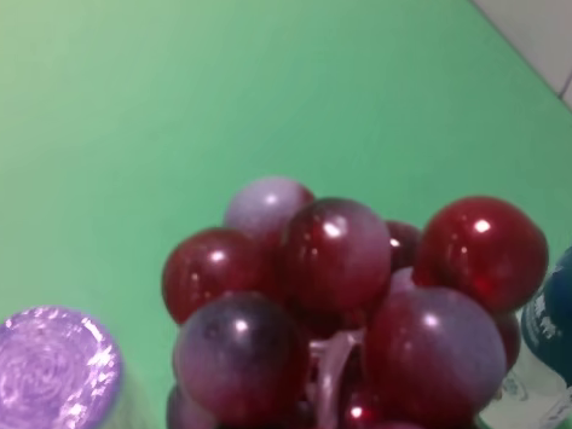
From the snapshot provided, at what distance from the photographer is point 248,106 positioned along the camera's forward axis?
1.603 ft

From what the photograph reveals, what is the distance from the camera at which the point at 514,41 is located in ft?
1.702

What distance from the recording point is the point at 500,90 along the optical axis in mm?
503

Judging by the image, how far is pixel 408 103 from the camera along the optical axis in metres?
0.495

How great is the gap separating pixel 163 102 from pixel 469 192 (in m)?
0.208

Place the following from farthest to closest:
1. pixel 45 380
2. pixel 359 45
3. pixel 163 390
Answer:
1. pixel 359 45
2. pixel 163 390
3. pixel 45 380

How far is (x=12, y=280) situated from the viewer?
41.9 centimetres

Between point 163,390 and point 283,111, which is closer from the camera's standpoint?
point 163,390

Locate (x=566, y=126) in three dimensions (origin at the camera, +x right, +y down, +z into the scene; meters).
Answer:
(0.189, -0.059, 0.489)

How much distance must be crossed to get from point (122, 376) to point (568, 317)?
17.5 centimetres

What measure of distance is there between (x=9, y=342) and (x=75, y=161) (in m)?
0.191

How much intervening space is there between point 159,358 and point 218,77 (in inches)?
7.94

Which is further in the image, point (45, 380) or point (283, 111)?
point (283, 111)

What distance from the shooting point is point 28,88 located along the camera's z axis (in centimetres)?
49.1

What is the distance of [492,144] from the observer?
0.479 metres

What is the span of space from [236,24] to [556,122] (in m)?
0.233

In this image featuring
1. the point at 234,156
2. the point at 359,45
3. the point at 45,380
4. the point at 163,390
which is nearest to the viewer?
the point at 45,380

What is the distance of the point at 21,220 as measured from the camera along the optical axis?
43.9 centimetres

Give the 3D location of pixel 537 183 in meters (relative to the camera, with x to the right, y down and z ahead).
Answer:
(0.161, -0.020, 0.465)

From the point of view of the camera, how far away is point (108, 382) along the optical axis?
28.4cm

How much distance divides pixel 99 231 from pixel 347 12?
9.59 inches

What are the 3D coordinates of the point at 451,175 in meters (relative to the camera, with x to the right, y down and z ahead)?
(0.106, -0.025, 0.465)
